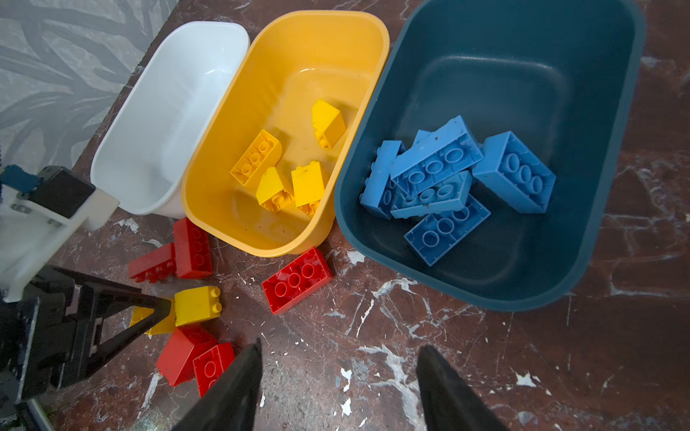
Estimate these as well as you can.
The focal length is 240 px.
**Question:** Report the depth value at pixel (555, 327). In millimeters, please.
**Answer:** 186 millimeters.

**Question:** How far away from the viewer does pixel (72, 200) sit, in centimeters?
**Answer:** 18.9 centimeters.

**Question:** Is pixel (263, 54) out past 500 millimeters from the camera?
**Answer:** No.

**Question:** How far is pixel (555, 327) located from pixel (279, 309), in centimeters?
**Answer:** 22.6 centimeters.

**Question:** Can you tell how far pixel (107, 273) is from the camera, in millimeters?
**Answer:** 342 millimeters.

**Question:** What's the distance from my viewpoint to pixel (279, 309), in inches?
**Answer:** 9.1 inches.

